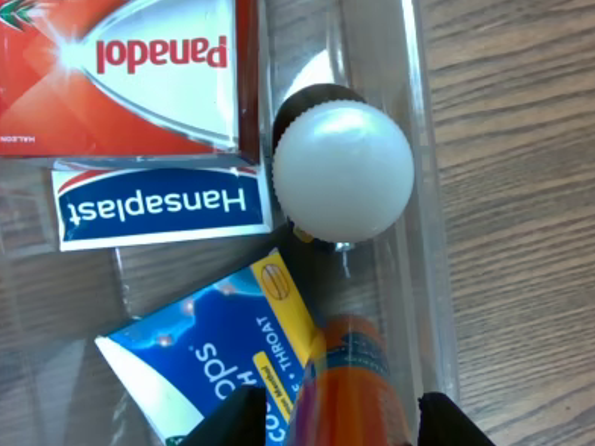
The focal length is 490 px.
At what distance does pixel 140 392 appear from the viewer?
199mm

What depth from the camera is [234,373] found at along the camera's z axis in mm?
192

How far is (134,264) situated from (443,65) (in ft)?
0.525

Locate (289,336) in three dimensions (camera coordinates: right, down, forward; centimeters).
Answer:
(-0.3, 4.3, 18.8)

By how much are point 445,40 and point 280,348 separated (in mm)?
144

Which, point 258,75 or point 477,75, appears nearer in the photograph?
point 258,75

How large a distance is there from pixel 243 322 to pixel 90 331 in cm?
8.5

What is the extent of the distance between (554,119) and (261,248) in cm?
14.0

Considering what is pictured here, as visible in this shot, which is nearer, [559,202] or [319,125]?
[319,125]

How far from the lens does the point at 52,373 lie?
0.235 meters

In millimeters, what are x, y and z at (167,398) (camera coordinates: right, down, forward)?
(-50, 69, 195)

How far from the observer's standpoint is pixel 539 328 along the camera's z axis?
0.713 ft

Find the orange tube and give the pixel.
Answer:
[346, 410]

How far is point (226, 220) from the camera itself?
178 millimetres

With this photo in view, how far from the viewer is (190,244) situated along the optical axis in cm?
22.1

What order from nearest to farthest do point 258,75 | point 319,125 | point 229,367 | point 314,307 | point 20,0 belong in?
point 319,125 → point 20,0 → point 258,75 → point 229,367 → point 314,307

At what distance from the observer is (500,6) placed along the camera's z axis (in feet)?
0.664

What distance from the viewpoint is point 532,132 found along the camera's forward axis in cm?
20.7
